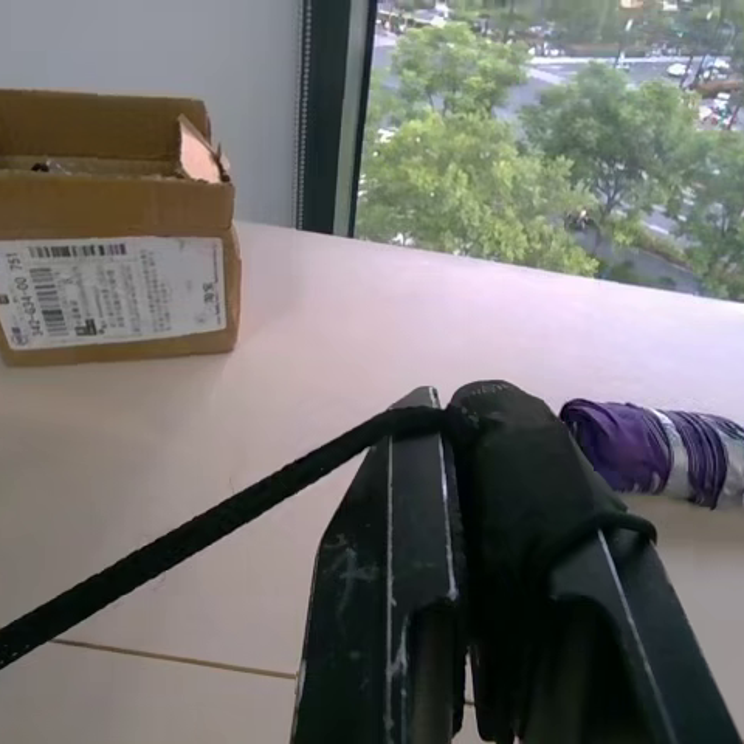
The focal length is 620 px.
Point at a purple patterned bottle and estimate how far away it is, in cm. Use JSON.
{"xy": [737, 456], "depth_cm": 30.5}
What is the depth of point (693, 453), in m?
0.301
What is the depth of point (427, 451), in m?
0.074
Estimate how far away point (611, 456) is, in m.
0.293
